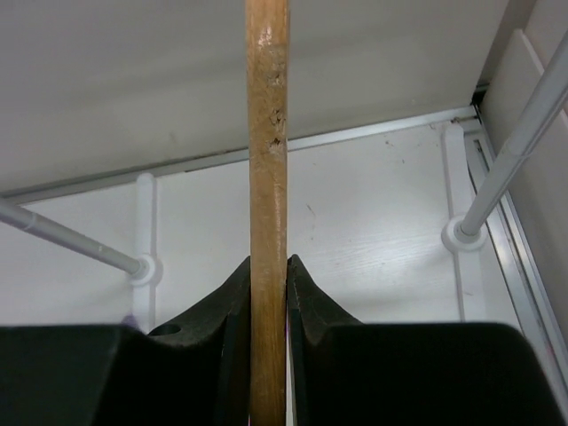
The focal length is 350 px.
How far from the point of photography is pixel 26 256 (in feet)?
2.196

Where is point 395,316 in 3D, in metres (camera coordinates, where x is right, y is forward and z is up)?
(0.159, 0.507, -0.146)

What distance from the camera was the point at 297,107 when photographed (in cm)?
59.0

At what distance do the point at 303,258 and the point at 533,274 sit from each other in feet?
1.111

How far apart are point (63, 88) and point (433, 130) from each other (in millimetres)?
591

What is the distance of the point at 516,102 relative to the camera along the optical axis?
50.3cm

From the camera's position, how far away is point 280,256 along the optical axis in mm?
106

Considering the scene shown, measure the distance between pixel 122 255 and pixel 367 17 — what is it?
0.482 m

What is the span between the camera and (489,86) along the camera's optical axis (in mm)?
575

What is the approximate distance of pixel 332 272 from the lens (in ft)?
1.797

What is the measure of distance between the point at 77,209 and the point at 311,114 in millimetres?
489

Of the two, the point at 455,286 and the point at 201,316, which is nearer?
the point at 201,316

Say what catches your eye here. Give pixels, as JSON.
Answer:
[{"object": "hanger", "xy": [267, 133]}]

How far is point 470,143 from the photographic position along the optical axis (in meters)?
0.578

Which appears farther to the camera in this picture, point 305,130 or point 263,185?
point 305,130

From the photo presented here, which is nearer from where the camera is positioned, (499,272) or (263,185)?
(263,185)

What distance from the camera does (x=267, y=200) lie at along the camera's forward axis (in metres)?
0.102

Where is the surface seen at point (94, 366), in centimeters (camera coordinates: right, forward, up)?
(-1.7, 3.1, -1.4)
